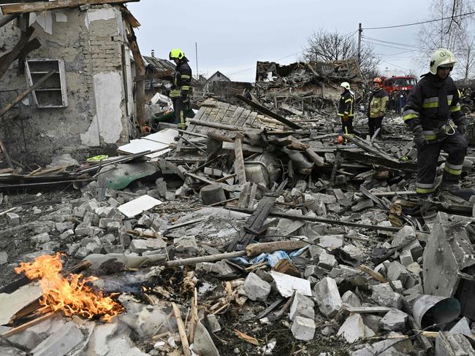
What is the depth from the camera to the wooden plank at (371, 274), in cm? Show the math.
Edge pixels: (360, 265), (386, 282)
Real size parallel to the image plane ≈ 33.7 cm
Apparent size = √((386 - 360)² + (282 - 265)²) = 31 px
Focal length ≈ 360 px
Depth = focal length × real size / apparent size = 360 × 33.7 / 31 = 391.4 cm
